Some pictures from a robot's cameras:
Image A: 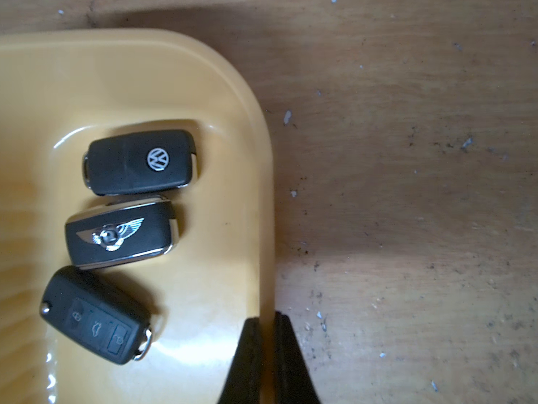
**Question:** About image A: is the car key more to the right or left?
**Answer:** left

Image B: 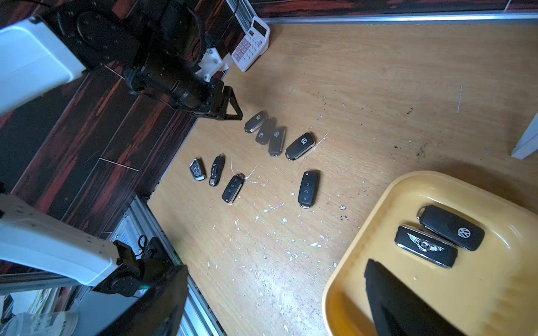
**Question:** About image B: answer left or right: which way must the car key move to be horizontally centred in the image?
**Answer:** left

